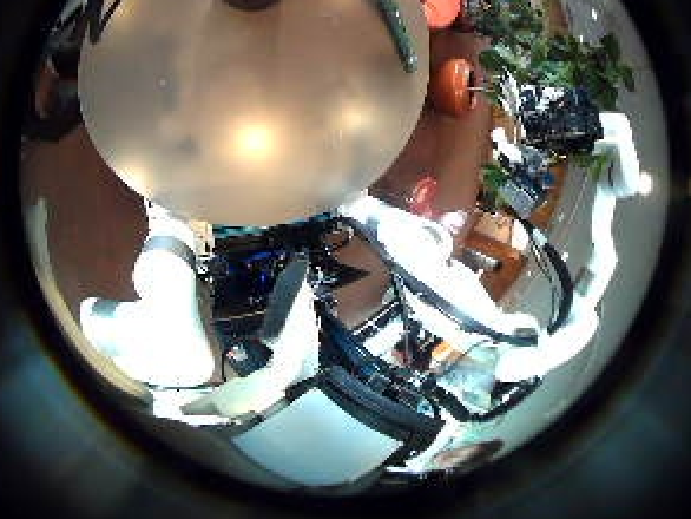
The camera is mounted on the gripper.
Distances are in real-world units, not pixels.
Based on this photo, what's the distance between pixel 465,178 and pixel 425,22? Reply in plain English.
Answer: Around 3.998 m.
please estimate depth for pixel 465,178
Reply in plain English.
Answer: I'd say 3.231 m.
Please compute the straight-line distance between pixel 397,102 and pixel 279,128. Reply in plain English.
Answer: 0.334 m
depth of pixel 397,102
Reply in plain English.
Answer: Around 0.326 m.
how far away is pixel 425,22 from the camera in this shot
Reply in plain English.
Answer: Roughly 0.174 m.
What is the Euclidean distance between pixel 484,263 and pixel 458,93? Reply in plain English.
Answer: roughly 9.435 m
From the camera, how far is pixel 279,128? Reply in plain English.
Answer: Depth: 0.226 m.
